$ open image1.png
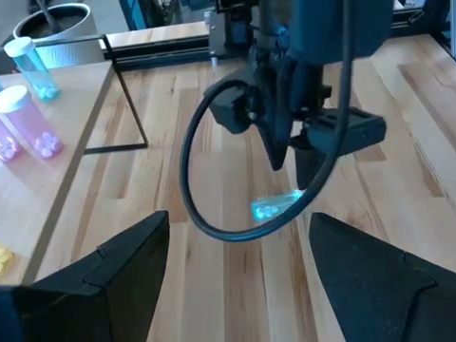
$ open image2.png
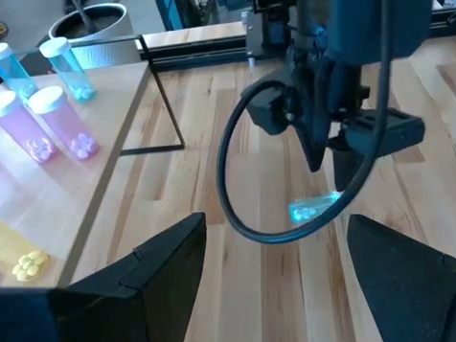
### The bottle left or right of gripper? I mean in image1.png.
Left.

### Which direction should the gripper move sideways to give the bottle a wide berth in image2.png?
Right.

